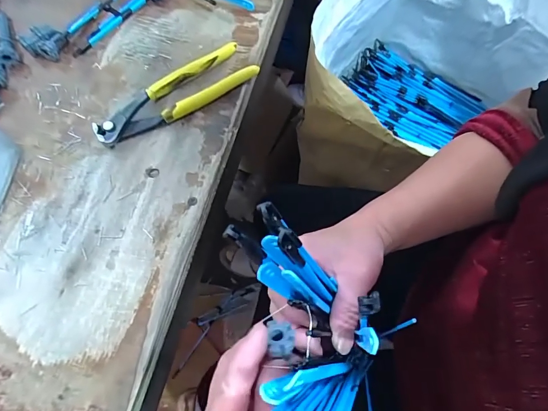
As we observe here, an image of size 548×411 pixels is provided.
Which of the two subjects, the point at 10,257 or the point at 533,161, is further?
the point at 10,257

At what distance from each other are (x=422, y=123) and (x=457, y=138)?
38.3 cm

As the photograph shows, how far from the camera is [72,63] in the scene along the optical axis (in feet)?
1.357

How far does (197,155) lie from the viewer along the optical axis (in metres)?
0.339

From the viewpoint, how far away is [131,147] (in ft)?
1.157

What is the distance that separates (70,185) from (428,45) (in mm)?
650

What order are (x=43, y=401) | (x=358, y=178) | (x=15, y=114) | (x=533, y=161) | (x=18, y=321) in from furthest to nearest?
1. (x=358, y=178)
2. (x=15, y=114)
3. (x=18, y=321)
4. (x=43, y=401)
5. (x=533, y=161)

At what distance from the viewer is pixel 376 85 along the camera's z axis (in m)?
0.705

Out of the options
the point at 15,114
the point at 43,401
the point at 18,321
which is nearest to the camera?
the point at 43,401

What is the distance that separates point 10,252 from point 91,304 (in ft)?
0.308

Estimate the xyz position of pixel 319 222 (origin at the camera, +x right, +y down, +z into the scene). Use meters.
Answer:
(0.065, 0.025, 0.505)

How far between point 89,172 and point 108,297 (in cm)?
12.5

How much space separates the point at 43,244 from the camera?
0.318 metres

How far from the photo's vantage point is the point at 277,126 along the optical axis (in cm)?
99.3

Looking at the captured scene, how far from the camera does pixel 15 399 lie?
10.40 inches

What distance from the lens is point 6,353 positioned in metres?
0.280

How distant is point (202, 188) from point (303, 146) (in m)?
0.337

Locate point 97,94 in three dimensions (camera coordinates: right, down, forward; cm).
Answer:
(-18.4, -11.6, 38.6)

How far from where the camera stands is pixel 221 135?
1.135ft

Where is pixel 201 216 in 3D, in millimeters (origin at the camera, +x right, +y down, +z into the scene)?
(-62, 10, 313)

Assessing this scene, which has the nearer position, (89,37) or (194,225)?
(194,225)

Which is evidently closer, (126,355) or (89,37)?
(126,355)

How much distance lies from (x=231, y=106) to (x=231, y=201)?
63.9cm
